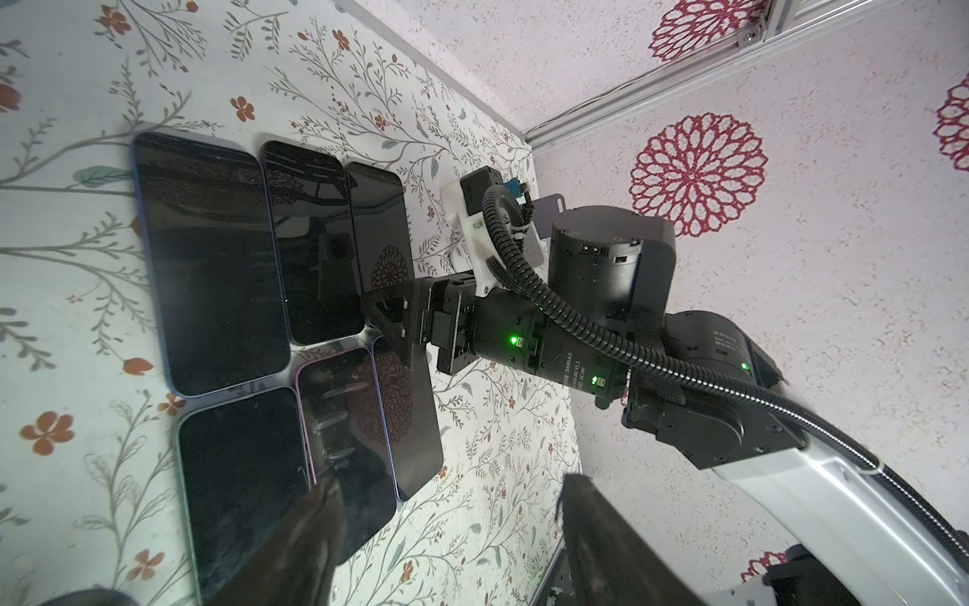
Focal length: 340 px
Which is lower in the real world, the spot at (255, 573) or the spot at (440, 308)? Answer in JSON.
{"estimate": "spot at (440, 308)"}
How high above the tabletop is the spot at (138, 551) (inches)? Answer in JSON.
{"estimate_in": 0}
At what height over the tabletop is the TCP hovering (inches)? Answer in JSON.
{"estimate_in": 7}
